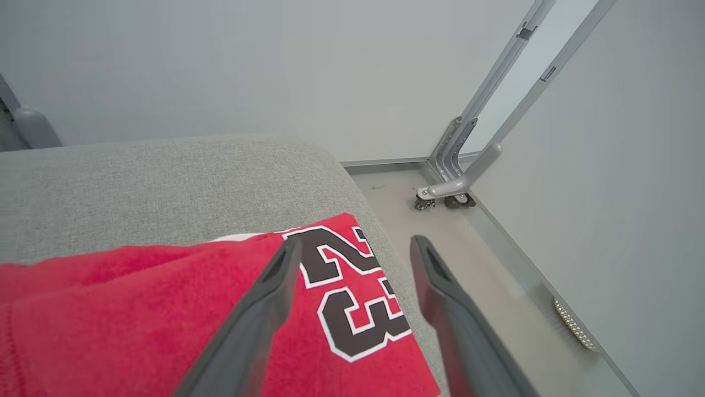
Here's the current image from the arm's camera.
Seen from the camera, pixel (78, 73) lies at a depth of 37 cm.
Relative to the camera, pixel (619, 276) sits at a depth of 48 cm.
Seen from the camera, pixel (537, 39) lies at a depth of 59 cm.
As the crow flies, pixel (407, 229) to pixel (151, 157) is 64 cm.
